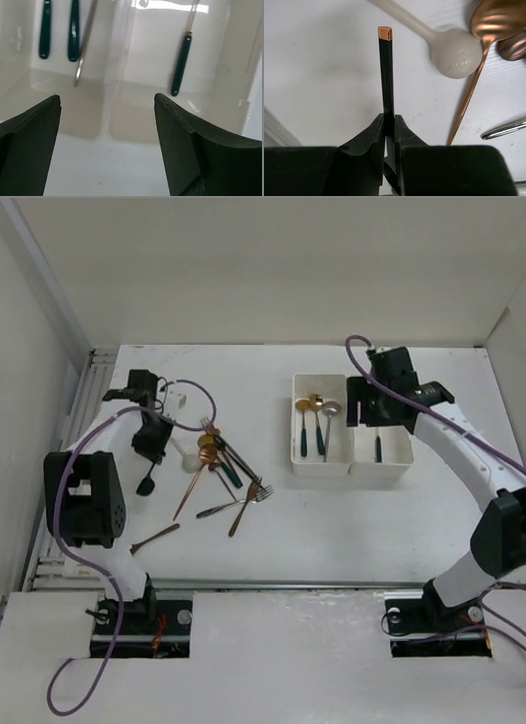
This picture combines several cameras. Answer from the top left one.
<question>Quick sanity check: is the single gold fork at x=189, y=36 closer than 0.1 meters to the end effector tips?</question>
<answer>nope</answer>
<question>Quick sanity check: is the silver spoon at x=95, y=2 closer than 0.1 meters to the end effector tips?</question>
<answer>nope</answer>
